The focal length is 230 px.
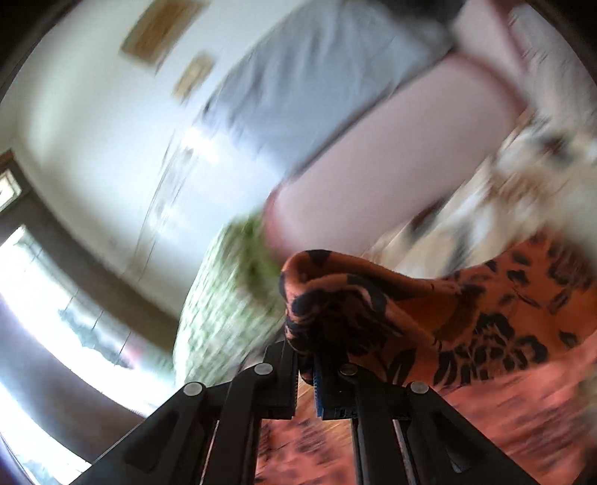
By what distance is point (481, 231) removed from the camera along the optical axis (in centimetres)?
24.8

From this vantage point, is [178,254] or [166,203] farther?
[178,254]

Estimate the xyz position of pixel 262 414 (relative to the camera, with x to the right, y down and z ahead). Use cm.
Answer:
(-1.3, 4.8, 6.1)

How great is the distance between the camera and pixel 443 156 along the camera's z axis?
36.9 cm

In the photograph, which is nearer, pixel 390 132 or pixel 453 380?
pixel 453 380

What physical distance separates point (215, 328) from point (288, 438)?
0.328 meters

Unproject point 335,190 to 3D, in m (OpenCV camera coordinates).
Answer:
(0.071, -0.155, 0.470)

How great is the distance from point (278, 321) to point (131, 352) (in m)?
0.939

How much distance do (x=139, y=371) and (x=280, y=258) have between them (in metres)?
0.989

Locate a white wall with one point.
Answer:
(93, 111)

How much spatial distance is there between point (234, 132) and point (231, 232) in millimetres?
321

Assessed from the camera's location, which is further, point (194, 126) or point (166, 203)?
point (166, 203)

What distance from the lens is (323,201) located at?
0.487m

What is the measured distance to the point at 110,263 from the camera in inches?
39.71

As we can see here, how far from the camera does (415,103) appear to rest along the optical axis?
35.9cm

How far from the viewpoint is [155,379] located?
888 mm

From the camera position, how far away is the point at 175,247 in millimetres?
945

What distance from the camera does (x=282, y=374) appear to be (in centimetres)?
7.5
